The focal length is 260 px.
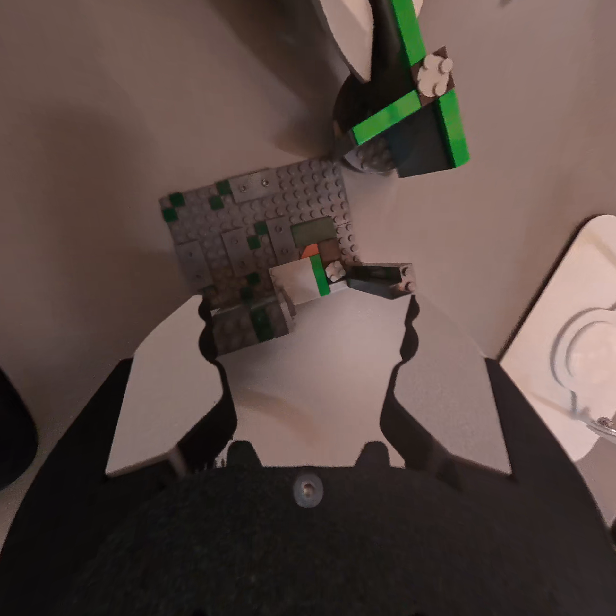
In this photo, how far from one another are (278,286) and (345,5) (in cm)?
14.6

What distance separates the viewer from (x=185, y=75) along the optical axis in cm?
16.8

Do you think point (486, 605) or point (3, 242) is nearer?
point (486, 605)

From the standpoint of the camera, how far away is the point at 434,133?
5.17 inches

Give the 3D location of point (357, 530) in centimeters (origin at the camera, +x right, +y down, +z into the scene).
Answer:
(0.8, 3.8, 4.4)

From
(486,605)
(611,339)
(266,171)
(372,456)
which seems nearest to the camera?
(486,605)

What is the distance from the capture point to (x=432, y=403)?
0.231 ft

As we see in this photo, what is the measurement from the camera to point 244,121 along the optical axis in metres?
0.178

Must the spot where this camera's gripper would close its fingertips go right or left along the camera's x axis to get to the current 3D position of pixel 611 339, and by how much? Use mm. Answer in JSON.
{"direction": "right", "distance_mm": 296}

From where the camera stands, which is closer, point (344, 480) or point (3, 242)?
point (344, 480)

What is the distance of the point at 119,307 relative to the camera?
0.185 metres

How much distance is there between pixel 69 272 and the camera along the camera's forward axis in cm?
17.6

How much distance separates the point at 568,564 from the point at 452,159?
14.8 centimetres

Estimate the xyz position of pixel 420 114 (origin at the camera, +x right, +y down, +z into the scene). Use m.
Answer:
(0.058, -0.100, 0.134)

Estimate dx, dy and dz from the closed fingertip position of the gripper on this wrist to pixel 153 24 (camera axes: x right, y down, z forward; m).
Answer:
(-0.096, -0.167, 0.016)

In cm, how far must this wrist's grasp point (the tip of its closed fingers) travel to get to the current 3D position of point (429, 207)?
14.0

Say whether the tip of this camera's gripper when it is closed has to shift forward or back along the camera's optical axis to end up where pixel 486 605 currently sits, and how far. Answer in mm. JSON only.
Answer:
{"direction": "back", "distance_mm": 107}

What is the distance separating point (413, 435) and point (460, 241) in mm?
206

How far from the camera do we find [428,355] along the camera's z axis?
0.086 meters

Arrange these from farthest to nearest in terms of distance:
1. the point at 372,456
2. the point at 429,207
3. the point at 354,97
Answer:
the point at 429,207 > the point at 354,97 > the point at 372,456

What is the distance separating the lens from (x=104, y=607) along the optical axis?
0.121ft

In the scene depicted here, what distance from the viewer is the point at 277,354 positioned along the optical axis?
0.211m

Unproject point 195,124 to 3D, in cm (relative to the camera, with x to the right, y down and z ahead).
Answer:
(-7.5, -12.3, 17.4)

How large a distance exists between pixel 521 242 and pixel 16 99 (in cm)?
38.0

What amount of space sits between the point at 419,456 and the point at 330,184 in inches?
7.06

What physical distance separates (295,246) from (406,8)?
0.415 ft

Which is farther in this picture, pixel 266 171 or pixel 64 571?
pixel 266 171
